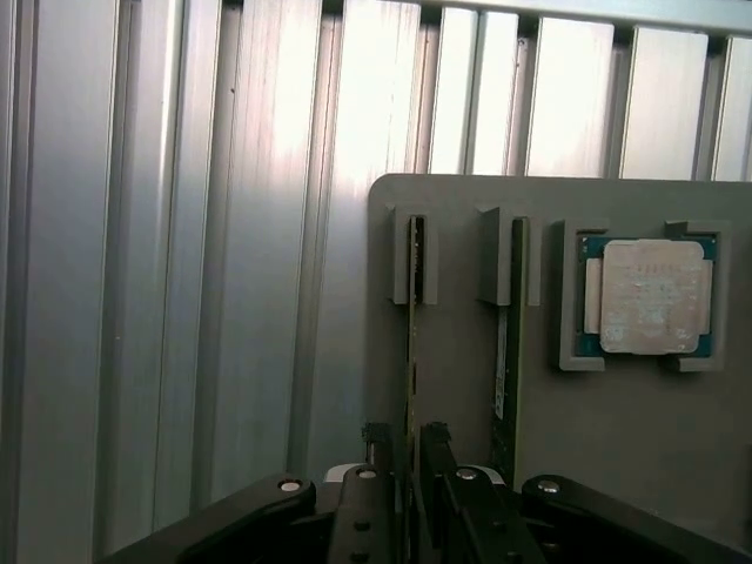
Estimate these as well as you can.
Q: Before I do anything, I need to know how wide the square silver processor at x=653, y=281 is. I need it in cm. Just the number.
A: 4.7
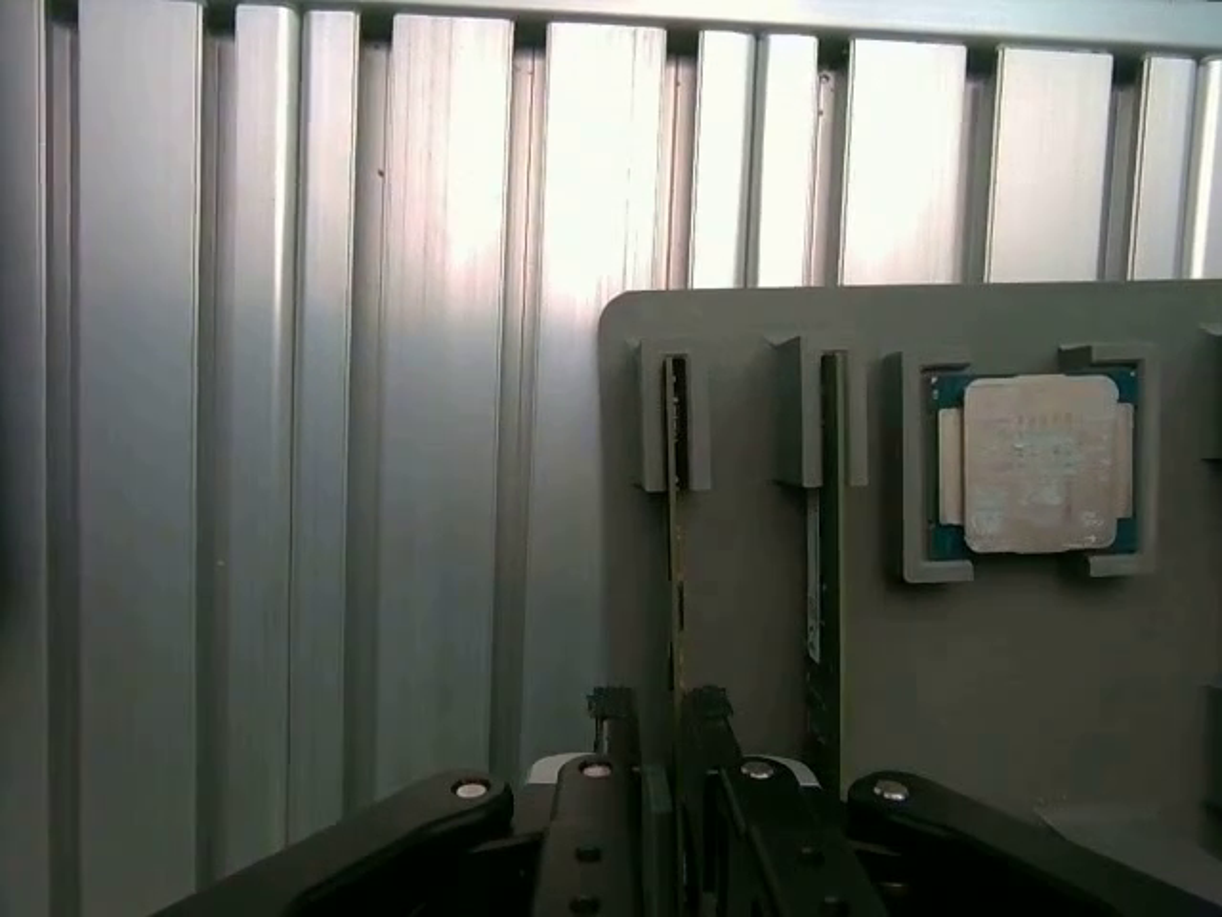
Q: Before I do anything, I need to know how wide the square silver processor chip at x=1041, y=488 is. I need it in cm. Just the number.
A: 3.9
